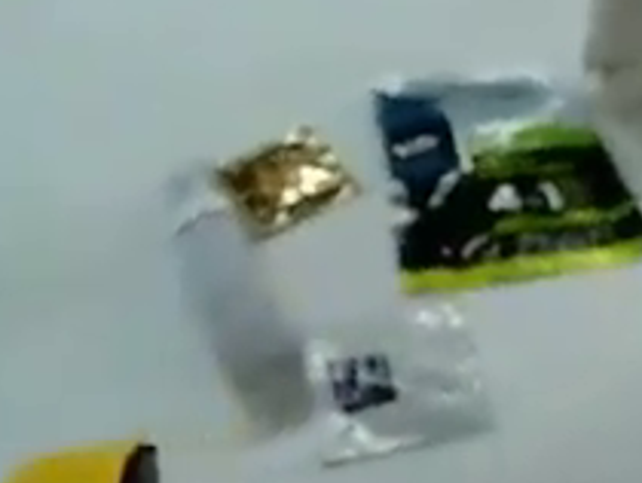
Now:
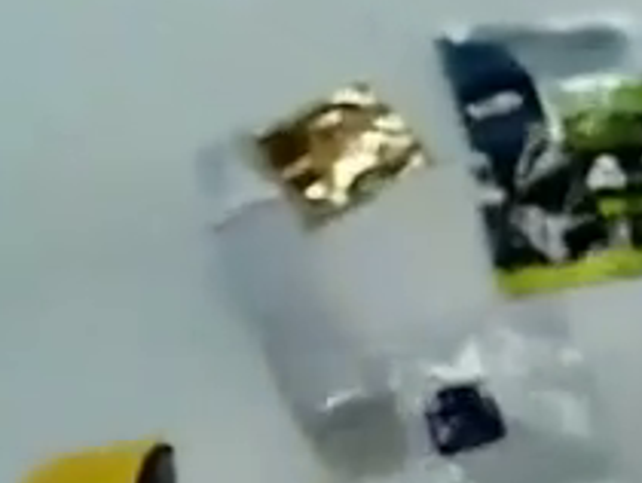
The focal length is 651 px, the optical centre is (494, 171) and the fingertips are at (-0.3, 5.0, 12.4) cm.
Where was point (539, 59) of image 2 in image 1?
[460, 107]
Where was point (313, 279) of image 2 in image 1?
[253, 282]
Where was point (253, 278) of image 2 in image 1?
[202, 272]
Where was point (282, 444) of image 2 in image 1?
[216, 406]
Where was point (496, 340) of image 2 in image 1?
[398, 327]
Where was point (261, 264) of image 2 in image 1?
[209, 261]
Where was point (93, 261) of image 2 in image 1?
[75, 269]
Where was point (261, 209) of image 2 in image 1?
[213, 219]
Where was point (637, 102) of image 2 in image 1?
[537, 141]
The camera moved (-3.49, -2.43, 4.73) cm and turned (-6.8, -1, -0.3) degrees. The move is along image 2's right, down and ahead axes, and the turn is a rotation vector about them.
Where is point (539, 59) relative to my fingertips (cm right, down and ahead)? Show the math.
Same point in image 1: (460, 107)
Lens distortion: small
Corrected for the turn = (460, 107) rotated by (6.8, 1, 0.3) degrees = (471, 28)
Disparity in x = 471 - 539 = -68 px
Pixels from centre = 471 - 494 = -23 px
Depth = (focal length · move right - pixels from centre · move ahead) / disparity = (651 · (-3.49) - (-23) · 4.73) / (-68) = (-2271.99 - (-108.79)) / (-68) = -2163.2 / (-68) = 31.8 cm
Right of the camera = (x - centre x) · depth / focal length = (539 - 494) · 31.8 / 651 = 2.2 cm
Down from the camera = (y - centre y) · depth / focal length = (59 - 171) · 31.8 / 651 = -5.5 cm
From the fingertips = (right, down, depth) - fingertips = (2.2, -5.5, 31.8) - (-0.3, 5.0, 12.4) = (2.5, -10.5, 19.4) cm
Would closing now pinch that exact spot? no
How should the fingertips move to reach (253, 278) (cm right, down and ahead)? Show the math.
Same point in image 1: (202, 272)
Lens distortion: significant, but it mostly cancels in the depth
Corrected for the turn = (202, 272) rotated by (6.8, 1, 0.3) degrees = (218, 192)
Disparity in y = 192 - 278 = -86 px
Pixels from centre = 192 - 171 = 21 px
Depth = (focal length · move down - pixels from centre · move ahead) / disparity = (651 · (-2.43) - 21 · 4.73) / (-86) = (-1581.93 - 99.33) / (-86) = -1681.26 / (-86) = 19.5 cm
Right of the camera ≈ -7.7 cm
Down from the camera ≈ 3.4 cm
From the fingertips = (right, down, depth) - fingertips = (-7.7, 3.4, 19.5) - (-0.3, 5.0, 12.4) = (-7.4, -1.6, 7.1) cm
Would closing now pinch that exact spot? no
